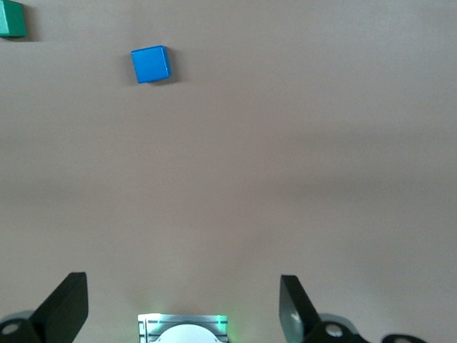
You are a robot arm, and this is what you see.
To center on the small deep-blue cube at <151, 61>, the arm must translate left.
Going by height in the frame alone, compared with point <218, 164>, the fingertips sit lower.
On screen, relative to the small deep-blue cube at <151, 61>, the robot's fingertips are lower.
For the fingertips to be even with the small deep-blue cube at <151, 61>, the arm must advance 36.1 centimeters.
